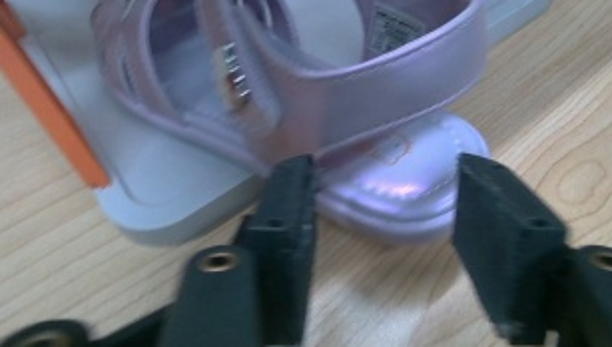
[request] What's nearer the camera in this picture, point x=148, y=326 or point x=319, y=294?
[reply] point x=148, y=326
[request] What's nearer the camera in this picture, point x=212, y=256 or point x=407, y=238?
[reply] point x=212, y=256
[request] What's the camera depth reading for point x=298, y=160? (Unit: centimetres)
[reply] ~10.0 cm
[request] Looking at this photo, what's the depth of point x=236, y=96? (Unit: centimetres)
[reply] ~11.5 cm
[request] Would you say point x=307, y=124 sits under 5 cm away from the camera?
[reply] nope
